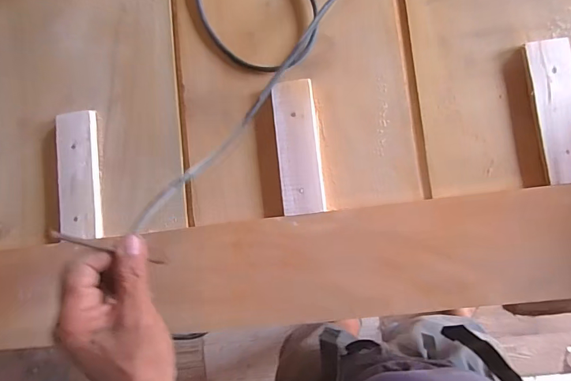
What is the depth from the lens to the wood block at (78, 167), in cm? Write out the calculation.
Edge pixels: (76, 111), (83, 238)
Actual size parallel to the image plane: about 15.2 cm
Size in pixels = sqrt((83 - 76)^2 + (238 - 111)^2) = 127 px
Focal length: about 400 px
Distance from the camera = focal length * actual size / size in pixels = 400 * 15.2 / 127 = 47.9 cm
